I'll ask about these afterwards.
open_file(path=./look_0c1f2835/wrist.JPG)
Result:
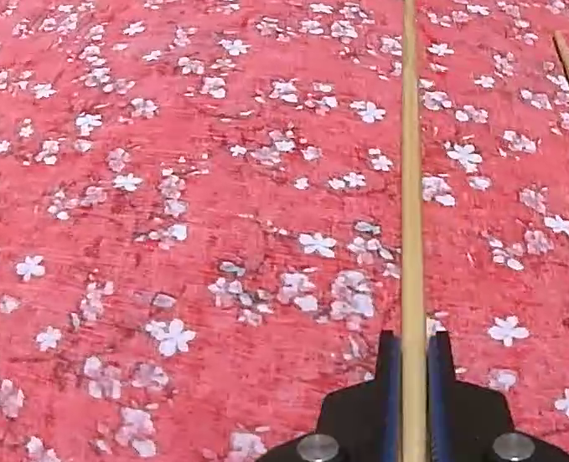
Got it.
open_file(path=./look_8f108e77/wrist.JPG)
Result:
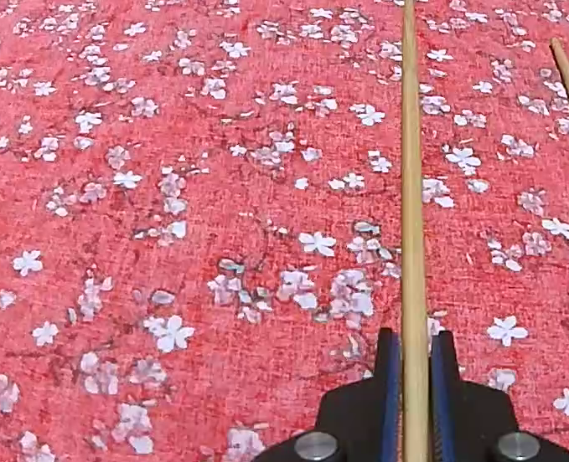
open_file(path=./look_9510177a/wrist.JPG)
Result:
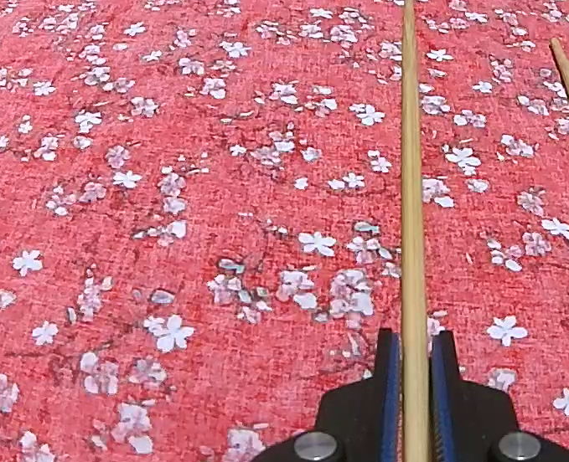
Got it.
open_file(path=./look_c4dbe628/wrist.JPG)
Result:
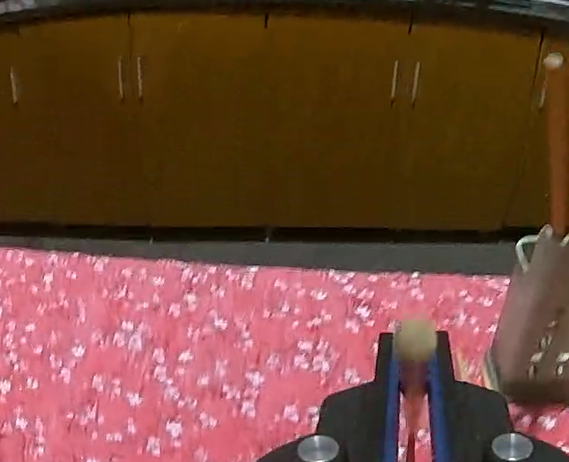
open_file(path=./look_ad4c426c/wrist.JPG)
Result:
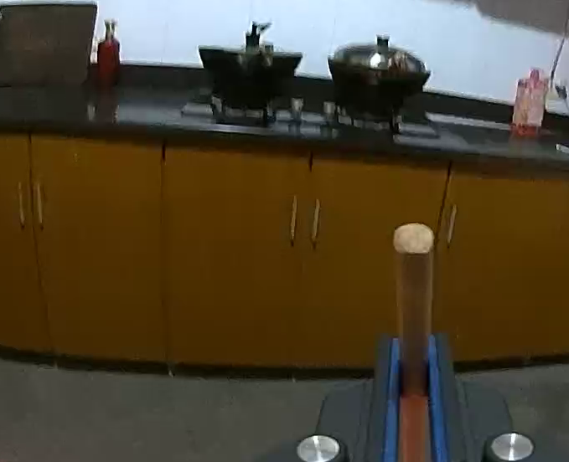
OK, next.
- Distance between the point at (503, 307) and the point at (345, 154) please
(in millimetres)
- 718 mm
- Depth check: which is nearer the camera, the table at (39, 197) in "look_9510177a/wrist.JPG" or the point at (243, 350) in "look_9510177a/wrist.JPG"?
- the point at (243, 350) in "look_9510177a/wrist.JPG"
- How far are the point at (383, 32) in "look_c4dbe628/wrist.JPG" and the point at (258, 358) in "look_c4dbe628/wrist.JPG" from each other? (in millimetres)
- 1113 mm
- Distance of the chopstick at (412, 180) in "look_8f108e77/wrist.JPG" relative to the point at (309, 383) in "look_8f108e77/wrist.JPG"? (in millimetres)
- 75 mm
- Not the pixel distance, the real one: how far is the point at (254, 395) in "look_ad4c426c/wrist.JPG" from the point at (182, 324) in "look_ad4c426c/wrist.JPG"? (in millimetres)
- 296 mm
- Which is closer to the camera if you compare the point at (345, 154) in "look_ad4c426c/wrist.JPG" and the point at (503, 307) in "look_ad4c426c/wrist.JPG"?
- the point at (345, 154) in "look_ad4c426c/wrist.JPG"
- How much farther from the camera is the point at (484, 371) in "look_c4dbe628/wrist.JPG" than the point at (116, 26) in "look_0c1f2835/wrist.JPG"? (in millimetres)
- 118 mm
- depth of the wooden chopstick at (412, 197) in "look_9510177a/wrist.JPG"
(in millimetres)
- 157 mm
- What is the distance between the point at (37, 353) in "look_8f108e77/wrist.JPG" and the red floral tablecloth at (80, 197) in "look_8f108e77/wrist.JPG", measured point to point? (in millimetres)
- 57 mm
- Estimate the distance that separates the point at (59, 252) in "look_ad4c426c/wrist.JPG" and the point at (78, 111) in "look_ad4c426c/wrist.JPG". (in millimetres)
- 384 mm
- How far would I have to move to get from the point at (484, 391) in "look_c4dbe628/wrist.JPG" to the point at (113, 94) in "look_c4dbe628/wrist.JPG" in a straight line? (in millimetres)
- 1469 mm
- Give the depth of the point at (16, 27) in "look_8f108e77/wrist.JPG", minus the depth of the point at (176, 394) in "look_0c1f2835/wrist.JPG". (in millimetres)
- 119 mm
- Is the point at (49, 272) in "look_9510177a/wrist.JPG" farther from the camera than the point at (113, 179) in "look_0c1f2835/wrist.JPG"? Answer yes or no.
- no
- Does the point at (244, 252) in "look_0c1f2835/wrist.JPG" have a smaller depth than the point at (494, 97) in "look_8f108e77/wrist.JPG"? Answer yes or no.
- yes
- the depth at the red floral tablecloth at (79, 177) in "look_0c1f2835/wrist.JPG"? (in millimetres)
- 174 mm
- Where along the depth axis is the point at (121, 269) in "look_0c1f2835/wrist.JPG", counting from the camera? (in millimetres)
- 150 mm
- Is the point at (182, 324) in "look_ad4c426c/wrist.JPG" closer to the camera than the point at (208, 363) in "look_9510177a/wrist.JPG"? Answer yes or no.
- no
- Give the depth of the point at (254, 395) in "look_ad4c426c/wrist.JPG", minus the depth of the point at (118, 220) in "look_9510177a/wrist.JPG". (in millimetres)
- 1326 mm
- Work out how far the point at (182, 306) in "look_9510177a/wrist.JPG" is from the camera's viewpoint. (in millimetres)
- 140 mm
